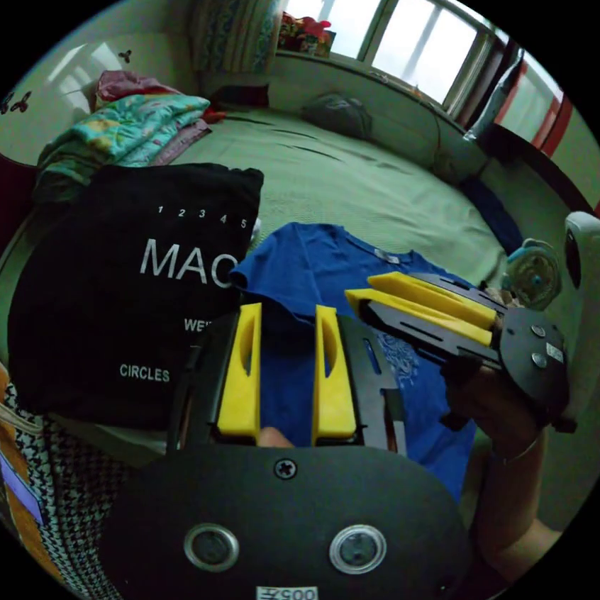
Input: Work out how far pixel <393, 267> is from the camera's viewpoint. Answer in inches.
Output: The distance from the camera to pixel <393, 267> is 15.8 in.
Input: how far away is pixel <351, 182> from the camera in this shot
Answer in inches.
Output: In this image, the depth of pixel <351, 182> is roughly 22.1 in.
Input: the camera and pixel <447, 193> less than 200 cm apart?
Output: yes
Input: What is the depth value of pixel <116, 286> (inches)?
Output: Pixel <116, 286> sits 6.1 in from the camera.
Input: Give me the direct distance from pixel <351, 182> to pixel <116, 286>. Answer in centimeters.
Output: A string stretched from pixel <351, 182> to pixel <116, 286> would measure 64.2 cm.
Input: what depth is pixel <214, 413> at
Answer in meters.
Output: The distance between the lens and pixel <214, 413> is 0.061 m.
